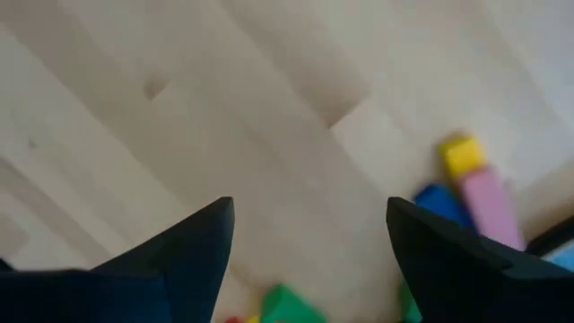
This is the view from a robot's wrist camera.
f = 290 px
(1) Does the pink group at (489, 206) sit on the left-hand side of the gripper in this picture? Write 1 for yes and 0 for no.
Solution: 0
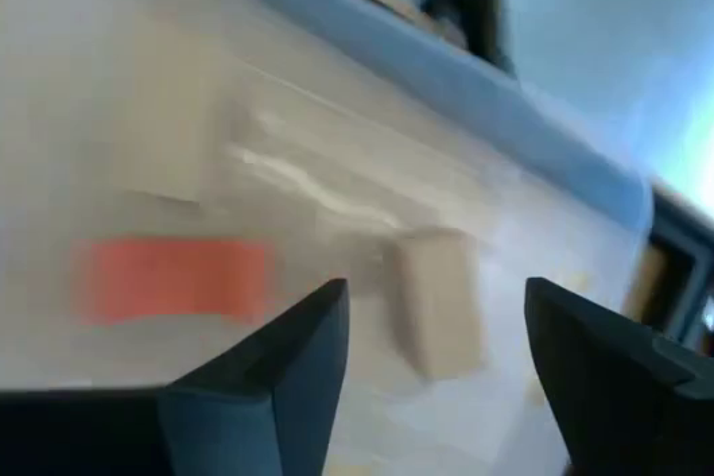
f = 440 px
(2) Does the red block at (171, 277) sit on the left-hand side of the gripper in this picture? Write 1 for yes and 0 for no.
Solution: 1
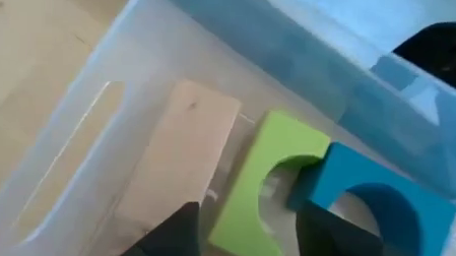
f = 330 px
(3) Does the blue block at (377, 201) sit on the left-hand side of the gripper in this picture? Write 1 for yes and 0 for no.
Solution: 0
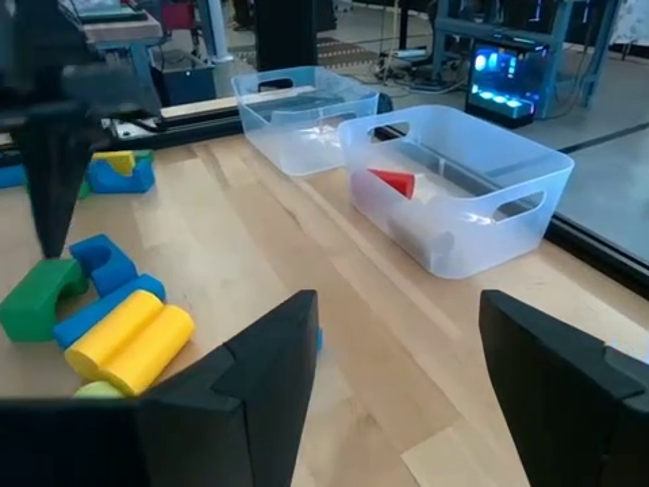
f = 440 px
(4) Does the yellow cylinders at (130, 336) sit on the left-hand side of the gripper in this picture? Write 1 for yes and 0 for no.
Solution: 1
